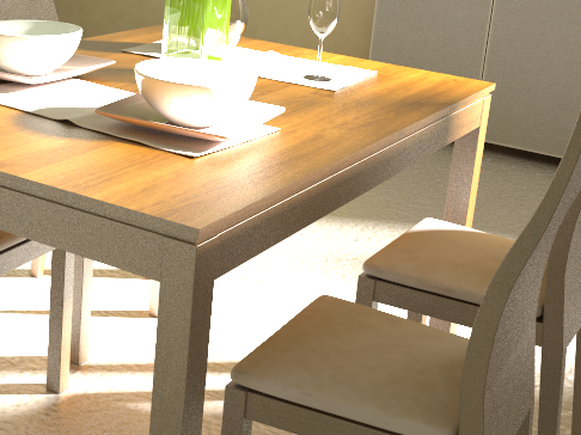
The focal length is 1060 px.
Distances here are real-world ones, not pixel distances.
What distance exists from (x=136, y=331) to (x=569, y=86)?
8.89 ft

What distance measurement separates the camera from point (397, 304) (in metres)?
2.32

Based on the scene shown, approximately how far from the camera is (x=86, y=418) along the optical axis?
2500mm

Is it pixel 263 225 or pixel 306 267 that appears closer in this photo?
pixel 263 225

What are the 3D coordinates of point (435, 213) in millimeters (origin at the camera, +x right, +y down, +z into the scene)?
(563, -19, 4185)

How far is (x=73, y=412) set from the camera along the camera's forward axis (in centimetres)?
252

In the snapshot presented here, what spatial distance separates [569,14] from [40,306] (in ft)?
9.43

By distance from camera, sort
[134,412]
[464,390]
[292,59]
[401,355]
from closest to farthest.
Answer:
1. [464,390]
2. [401,355]
3. [134,412]
4. [292,59]

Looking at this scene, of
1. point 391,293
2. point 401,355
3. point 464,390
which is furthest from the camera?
point 391,293

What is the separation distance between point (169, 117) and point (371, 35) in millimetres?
3788

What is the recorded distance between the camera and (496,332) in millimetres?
1616

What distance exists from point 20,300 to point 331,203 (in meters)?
1.43

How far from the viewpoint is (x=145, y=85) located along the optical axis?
1.91m

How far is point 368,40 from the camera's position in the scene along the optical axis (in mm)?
5613

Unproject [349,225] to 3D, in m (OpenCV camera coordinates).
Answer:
(0.22, 0.03, 3.95)

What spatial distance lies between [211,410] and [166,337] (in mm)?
1049

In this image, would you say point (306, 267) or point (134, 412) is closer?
point (134, 412)

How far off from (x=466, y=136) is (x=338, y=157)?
2.85 ft

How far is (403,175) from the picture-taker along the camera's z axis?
4.63 metres

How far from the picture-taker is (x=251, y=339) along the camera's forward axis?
9.77ft

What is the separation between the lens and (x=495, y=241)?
2.50 m

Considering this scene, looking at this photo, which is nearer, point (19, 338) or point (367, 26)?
point (19, 338)

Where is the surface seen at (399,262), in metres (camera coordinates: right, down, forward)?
(0.24, 0.10, 2.34)
